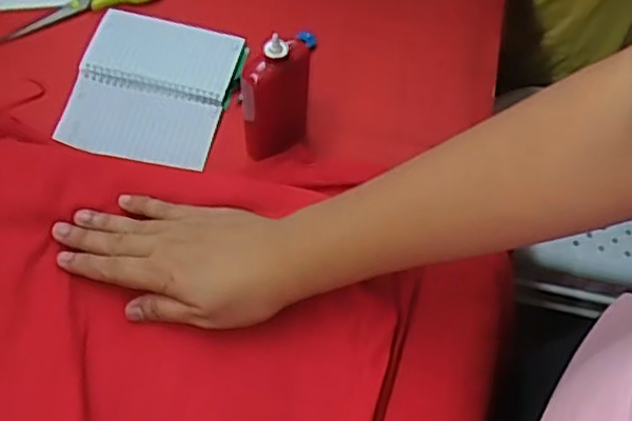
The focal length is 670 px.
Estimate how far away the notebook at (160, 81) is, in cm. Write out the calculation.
Edge pixels: (173, 21), (125, 159)
Physical size ≈ 13.1 cm
Size in pixels = √((173 - 125)² + (159 - 21)²) = 146 px
Distance = focal length · physical size / size in pixels = 670 · 13.1 / 146 = 60.1 cm
